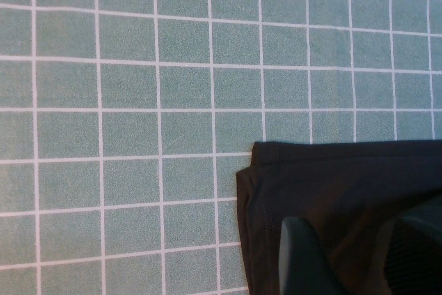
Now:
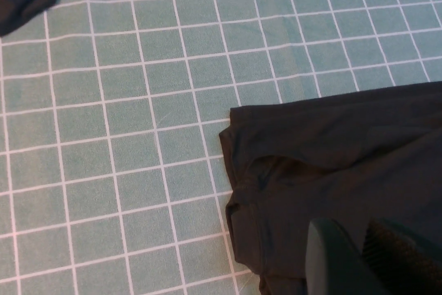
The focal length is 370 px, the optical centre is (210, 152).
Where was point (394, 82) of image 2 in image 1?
[434, 134]
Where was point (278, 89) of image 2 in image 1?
[311, 123]
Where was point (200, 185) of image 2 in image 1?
[201, 232]
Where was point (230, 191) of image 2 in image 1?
[234, 242]
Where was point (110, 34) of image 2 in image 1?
[119, 15]
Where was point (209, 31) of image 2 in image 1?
[245, 32]
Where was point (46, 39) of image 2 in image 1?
[31, 6]
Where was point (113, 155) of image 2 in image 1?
[105, 182]
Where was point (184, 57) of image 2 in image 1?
[209, 63]
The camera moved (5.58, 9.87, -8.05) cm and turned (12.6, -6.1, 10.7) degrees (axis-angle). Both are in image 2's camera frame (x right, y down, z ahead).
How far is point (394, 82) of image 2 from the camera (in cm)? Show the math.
Same point in image 1: (434, 134)
Lens distortion: small
With the camera's turn undone = (434, 134) rotated by (-12.6, 6.1, -10.7) degrees = (492, 169)
Parallax in x = 492 - 394 = 98 px
Pixels from centre = 492 - 210 = 282 px
Depth = (focal length * move right - pixels from centre * move ahead) / parallax = (370 * 5.58 - 282 * (-8.05)) / 98 = (2064.6 - (-2270.1)) / 98 = 4334.7 / 98 = 44.2 cm
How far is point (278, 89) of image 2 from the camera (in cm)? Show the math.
Same point in image 1: (311, 123)
Lens distortion: small
With the camera's turn undone = (311, 123) rotated by (-12.6, 6.1, -10.7) degrees = (355, 182)
Parallax in y = 182 - 89 = 93 px
Pixels from centre = 182 - 152 = 30 px
Depth = (focal length * move down - pixels from centre * move ahead) / parallax = (370 * 9.87 - 30 * (-8.05)) / 93 = (3651.9 - (-241.5)) / 93 = 3893.4 / 93 = 41.9 cm
